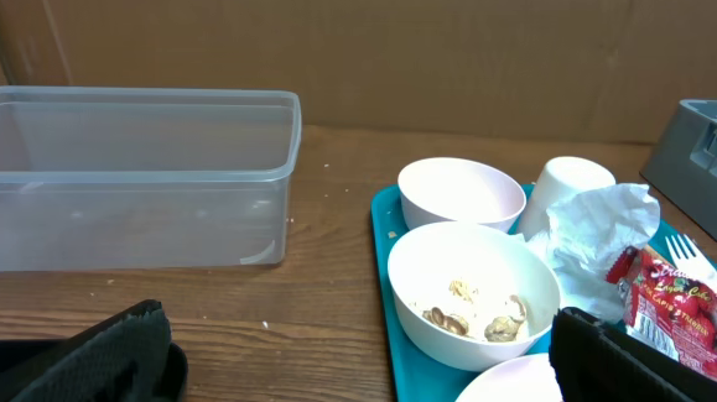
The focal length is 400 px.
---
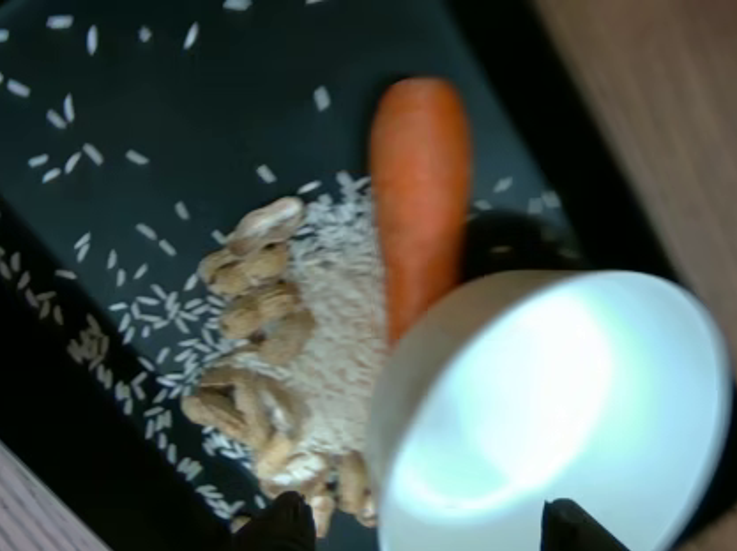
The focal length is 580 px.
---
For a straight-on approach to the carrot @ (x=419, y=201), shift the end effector 0.2 centimeters left and 2.6 centimeters up.
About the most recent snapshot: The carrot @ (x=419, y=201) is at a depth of 18.0 centimeters.
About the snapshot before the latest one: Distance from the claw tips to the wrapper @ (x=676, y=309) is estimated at 27.5 centimeters.
